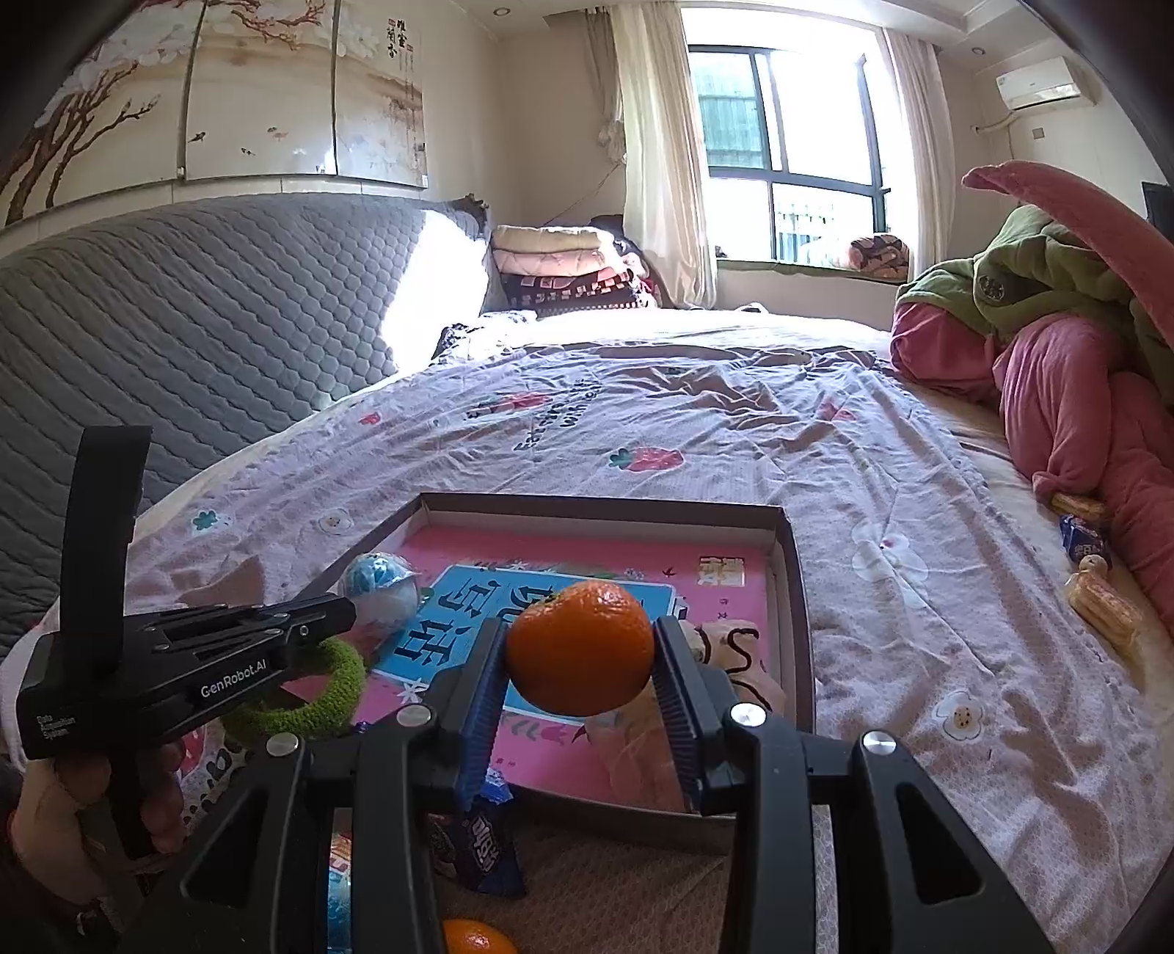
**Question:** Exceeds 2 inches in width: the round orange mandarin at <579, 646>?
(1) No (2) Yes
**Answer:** 1

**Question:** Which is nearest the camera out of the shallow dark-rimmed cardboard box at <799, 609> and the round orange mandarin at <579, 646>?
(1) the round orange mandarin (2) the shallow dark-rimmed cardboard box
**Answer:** 1

